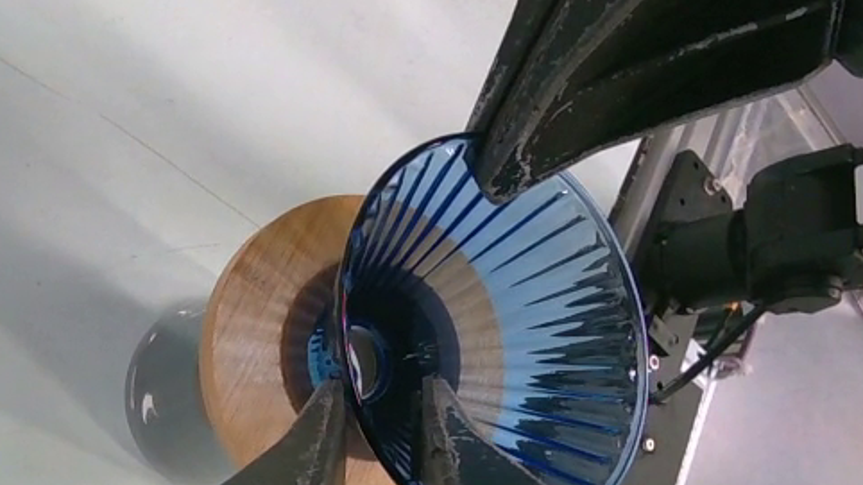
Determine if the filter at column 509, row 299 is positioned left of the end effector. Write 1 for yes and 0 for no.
0
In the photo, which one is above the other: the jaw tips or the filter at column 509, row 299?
The filter at column 509, row 299.
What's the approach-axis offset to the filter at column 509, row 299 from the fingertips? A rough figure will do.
5 cm.
